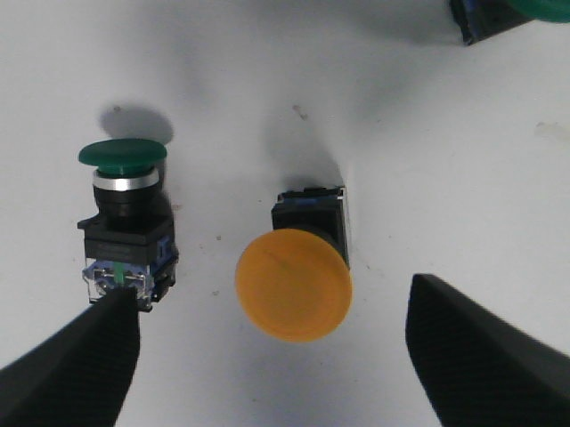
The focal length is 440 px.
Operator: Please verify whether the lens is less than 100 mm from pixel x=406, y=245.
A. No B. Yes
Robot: A.
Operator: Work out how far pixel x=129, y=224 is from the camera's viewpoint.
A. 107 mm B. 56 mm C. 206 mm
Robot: C.
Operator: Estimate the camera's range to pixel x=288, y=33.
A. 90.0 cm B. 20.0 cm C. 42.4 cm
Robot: B.
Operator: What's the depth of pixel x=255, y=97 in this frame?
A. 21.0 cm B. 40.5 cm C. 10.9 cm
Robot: A.
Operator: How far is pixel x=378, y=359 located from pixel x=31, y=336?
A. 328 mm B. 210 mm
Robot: B.
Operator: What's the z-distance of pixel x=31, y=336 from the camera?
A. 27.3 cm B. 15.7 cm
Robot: A.
